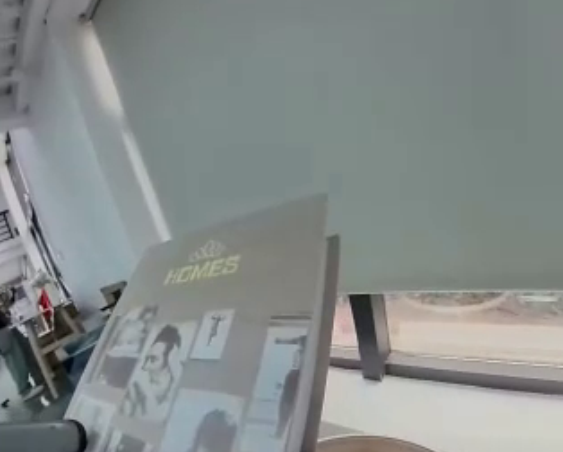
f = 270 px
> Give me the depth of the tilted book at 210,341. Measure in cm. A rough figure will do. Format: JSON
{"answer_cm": 12}
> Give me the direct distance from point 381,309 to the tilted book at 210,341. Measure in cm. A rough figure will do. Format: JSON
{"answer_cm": 88}
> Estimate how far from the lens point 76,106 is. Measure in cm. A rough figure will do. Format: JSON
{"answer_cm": 123}
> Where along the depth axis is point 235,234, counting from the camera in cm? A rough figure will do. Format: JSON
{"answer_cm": 16}
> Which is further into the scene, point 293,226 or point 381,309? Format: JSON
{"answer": "point 381,309"}
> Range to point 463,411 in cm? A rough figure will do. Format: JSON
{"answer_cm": 64}
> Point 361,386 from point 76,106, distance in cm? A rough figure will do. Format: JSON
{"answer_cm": 186}
